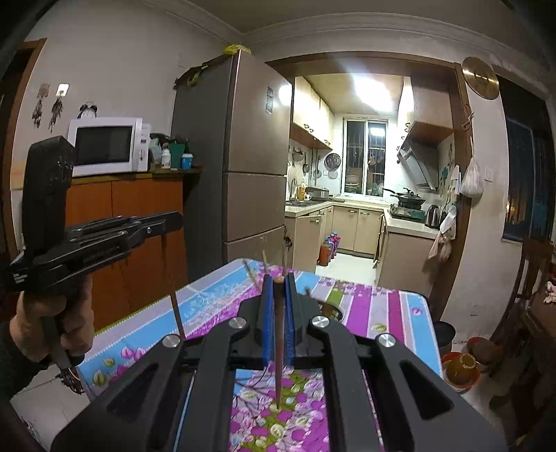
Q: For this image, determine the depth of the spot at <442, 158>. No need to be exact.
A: 61 in.
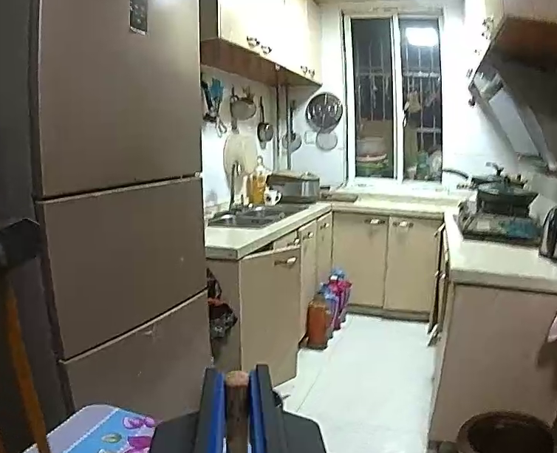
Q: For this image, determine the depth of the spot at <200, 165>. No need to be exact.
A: 51 in.
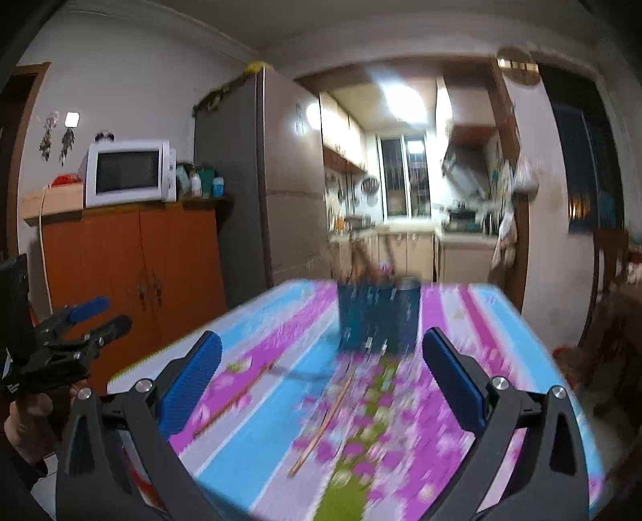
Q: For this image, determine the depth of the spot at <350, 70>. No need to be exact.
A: 53 in.
